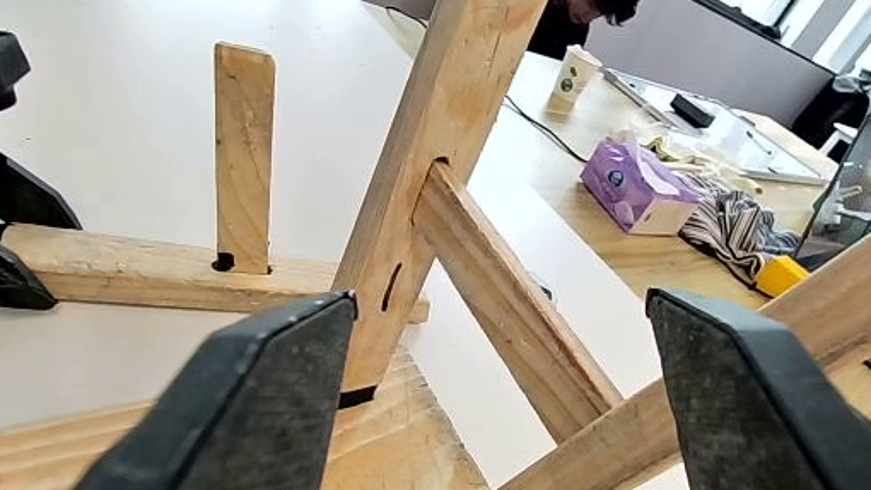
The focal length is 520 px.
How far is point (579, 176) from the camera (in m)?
0.708
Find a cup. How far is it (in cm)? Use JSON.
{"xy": [564, 99], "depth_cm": 96.4}
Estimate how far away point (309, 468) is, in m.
0.083
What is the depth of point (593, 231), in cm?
59.7
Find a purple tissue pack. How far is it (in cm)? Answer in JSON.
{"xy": [648, 198], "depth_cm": 60.6}
